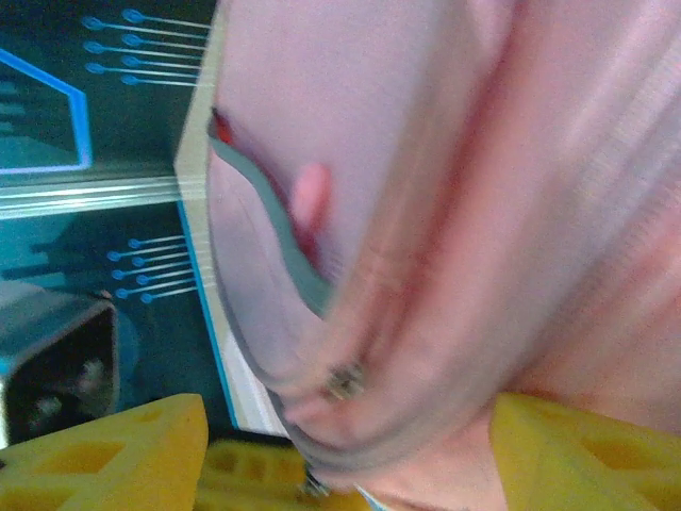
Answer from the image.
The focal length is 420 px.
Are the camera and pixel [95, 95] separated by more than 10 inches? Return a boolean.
True
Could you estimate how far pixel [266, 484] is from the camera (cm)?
Approx. 13.5 centimetres
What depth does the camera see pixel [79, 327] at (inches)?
Approx. 4.6 inches
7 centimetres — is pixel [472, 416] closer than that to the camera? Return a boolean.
False
